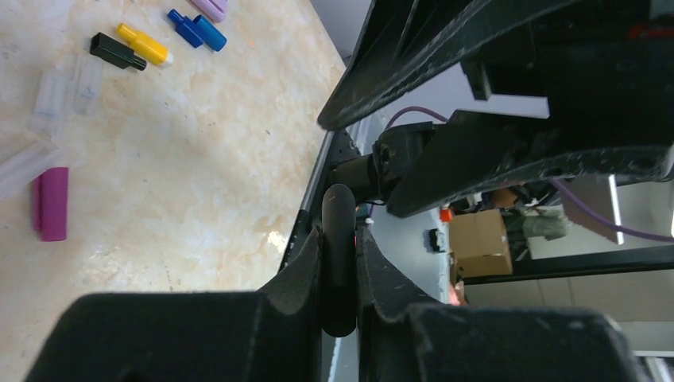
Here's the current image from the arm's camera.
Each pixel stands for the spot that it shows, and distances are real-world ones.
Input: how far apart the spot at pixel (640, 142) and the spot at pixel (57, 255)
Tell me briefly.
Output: It's about 11.5 inches.
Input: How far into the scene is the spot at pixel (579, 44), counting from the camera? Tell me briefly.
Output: Close to 5.1 inches.
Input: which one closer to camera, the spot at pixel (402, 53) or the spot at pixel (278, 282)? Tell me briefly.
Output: Closer: the spot at pixel (278, 282)
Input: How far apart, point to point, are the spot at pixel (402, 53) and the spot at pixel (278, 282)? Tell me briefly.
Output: Approximately 3.7 inches.
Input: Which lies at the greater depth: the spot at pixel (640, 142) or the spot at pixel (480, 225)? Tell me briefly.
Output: The spot at pixel (480, 225) sits farther back.
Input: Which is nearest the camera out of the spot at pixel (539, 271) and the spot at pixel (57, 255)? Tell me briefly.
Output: The spot at pixel (57, 255), I think.
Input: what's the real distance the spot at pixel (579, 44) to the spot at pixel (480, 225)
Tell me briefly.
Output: Just about 161.9 inches.
